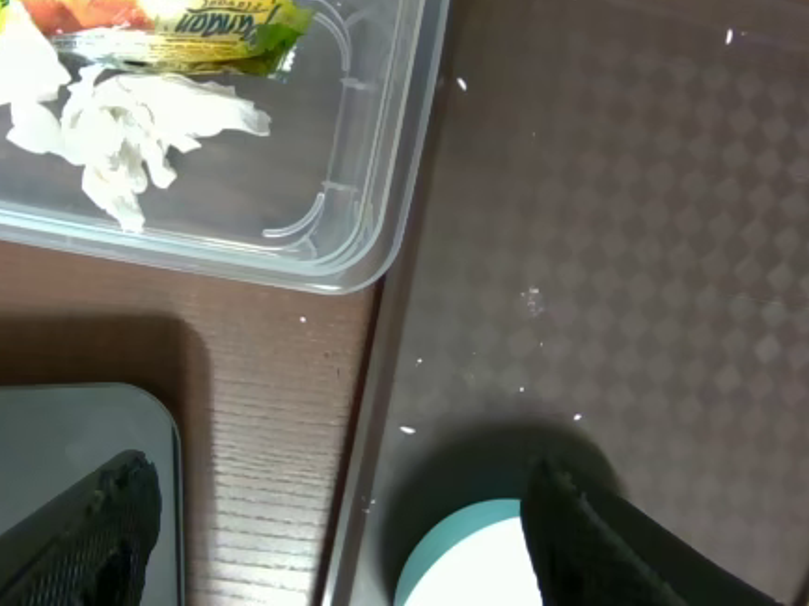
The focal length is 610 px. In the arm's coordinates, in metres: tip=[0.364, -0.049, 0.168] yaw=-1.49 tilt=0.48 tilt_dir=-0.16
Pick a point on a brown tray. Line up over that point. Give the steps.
Brown tray: pixel (655, 316)
Going straight down, the gripper lands at: (287, 350)
Gap right in the picture ≈ 0.174 m
Gap up in the picture ≈ 0.016 m
Picture right, in the arm's axes = (cos(yaw), sin(yaw)) = (cos(-1.49), sin(-1.49)) = (0.081, -0.997)
Picture up, in the arm's axes = (-sin(yaw), cos(yaw)) = (0.997, 0.081)
Move = gap right * picture right + gap up * picture up = 0.174 * (0.081, -0.997) + 0.016 * (0.997, 0.081) = (0.030, -0.172) m
Goal = tip + move = (0.364, -0.049) + (0.030, -0.172) = (0.394, -0.221) m
Length of the move = sqrt(0.030^2 + (-0.172)^2) = 0.175 m
Lined up before moving (within 0.02 m)? 0.175 >= 0.02, so no
